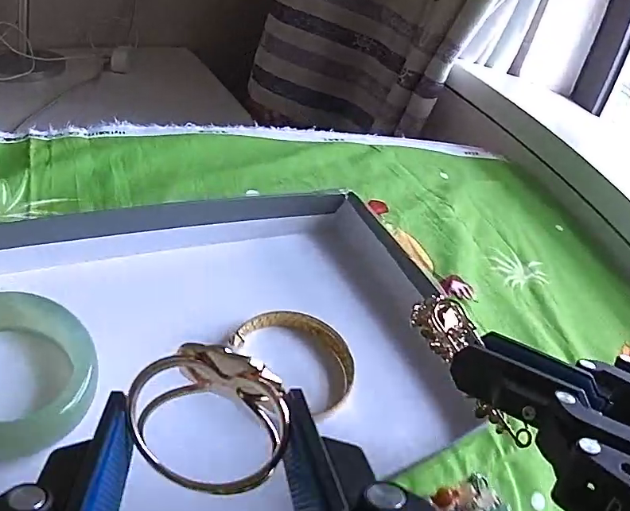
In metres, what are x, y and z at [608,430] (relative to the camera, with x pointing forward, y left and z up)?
(0.121, -0.091, -0.049)

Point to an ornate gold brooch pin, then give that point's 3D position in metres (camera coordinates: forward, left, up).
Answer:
(445, 323), at (0.195, -0.054, -0.027)

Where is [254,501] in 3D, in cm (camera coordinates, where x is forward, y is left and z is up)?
(17.6, 2.0, -9.7)

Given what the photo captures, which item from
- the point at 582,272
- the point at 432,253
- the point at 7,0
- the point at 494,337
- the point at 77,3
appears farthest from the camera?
the point at 77,3

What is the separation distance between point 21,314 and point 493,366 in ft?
0.635

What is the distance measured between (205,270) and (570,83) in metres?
0.914

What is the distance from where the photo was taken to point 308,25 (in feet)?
2.470

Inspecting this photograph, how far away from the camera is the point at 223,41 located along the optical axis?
3.339ft

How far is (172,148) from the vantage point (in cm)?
35.0

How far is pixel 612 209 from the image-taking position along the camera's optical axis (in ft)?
1.588

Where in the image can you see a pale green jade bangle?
(7,375)

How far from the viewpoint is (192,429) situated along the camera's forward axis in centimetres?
18.9

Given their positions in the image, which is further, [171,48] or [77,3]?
[171,48]

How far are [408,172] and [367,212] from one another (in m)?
0.161

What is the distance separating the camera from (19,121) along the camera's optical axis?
0.586 meters

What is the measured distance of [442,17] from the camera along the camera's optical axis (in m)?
0.581

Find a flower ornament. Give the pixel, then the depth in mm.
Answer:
[210, 431], 192 mm

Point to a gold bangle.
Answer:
(329, 359)

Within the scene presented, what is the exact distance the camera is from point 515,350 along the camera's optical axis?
180 mm

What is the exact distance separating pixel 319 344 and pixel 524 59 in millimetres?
740

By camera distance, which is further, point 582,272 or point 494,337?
point 582,272
